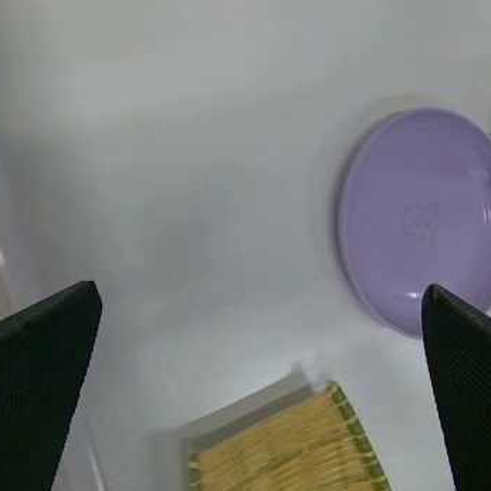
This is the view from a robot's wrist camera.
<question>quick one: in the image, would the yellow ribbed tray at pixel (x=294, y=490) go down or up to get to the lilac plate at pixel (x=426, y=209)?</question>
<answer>up</answer>
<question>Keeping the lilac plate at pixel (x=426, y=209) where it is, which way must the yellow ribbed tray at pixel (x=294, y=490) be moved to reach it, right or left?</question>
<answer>right</answer>
